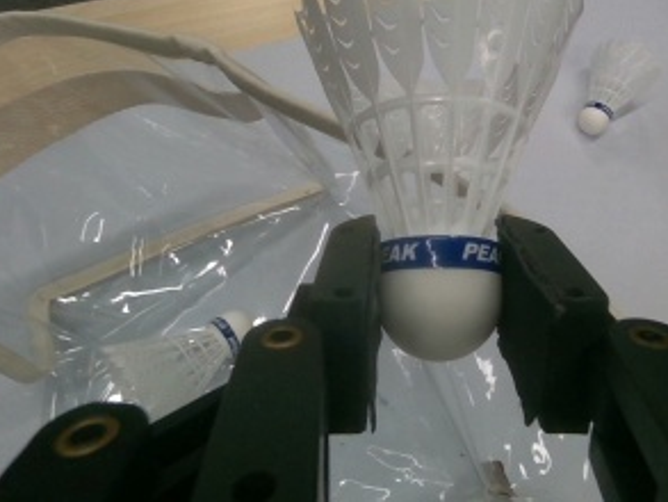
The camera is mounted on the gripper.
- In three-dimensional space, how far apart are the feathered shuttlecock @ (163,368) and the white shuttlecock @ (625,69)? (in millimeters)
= 424
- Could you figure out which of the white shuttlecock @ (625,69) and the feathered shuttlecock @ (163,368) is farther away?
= white shuttlecock
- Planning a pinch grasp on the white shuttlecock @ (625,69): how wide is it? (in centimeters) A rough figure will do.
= 5
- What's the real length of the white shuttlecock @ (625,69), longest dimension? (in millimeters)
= 77
